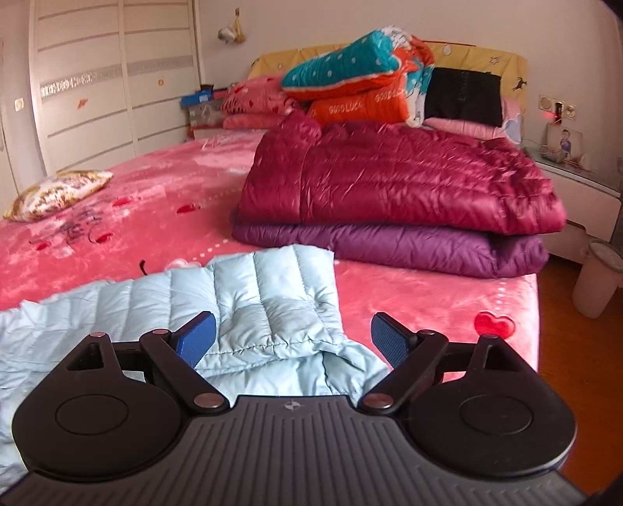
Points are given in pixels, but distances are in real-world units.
How far are the spot at [509, 50] and the spot at [474, 114] from each other? Close to 24.6 inches.
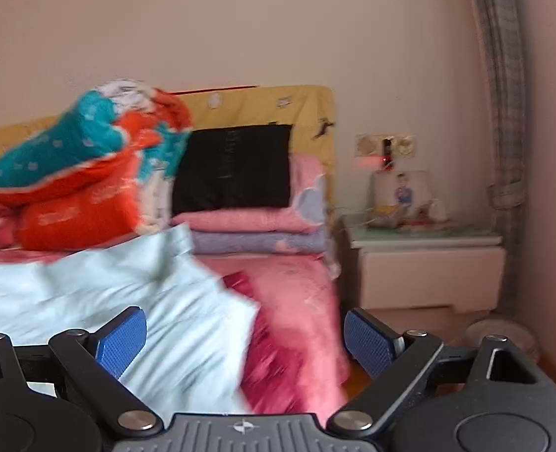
How far are the spot at [231, 157] and the spot at [119, 230] from each other? Close to 18.7 inches.
